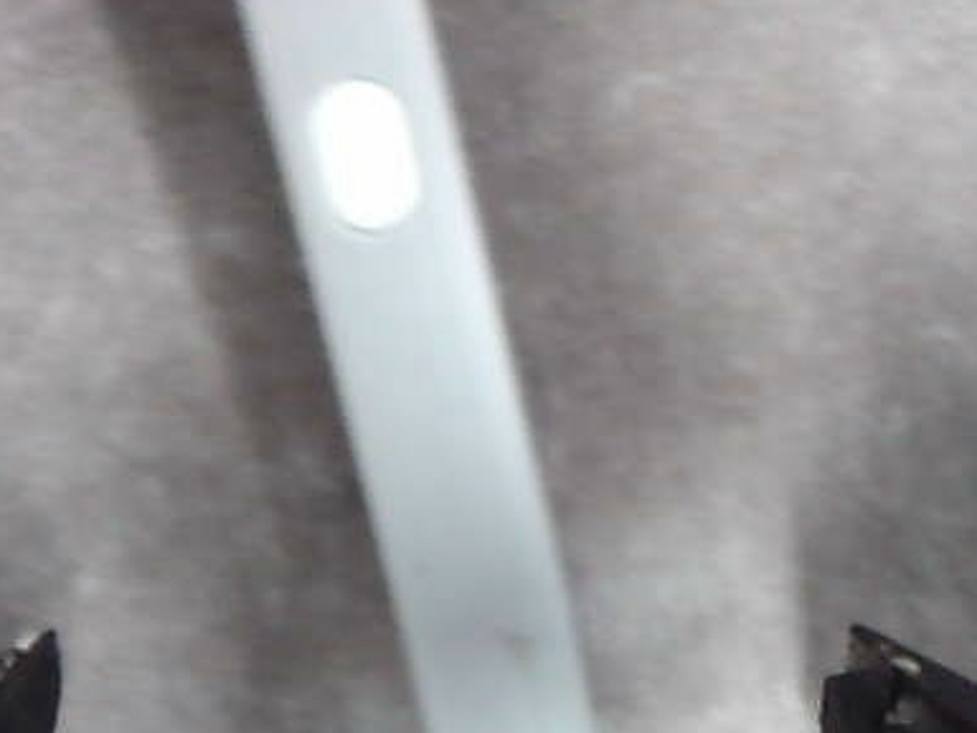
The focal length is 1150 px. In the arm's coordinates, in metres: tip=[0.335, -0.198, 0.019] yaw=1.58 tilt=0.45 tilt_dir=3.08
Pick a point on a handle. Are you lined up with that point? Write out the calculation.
Handle: at (430, 412)
Where the gripper would land: (452, 670)
Gap right in the picture ≈ -0.003 m
Gap up in the picture ≈ 0.029 m
Picture right, in the arm's axes = (cos(yaw), sin(yaw)) = (cos(1.58), sin(1.58)) = (-0.009, 1.000)
Picture up, in the arm's axes = (-sin(yaw), cos(yaw)) = (-1.000, -0.009)
Move = gap right × picture right + gap up × picture up = -0.003 × (-0.009, 1.000) + 0.029 × (-1.000, -0.009) = (-0.029, -0.003) m
Target = tip + move = (0.335, -0.198) + (-0.029, -0.003) = (0.306, -0.201) m
Distance to move = √((-0.029)² + (-0.003)²) = 0.029 m
Lined up (within 0.02 m)? 0.029 ≥ 0.02, so no
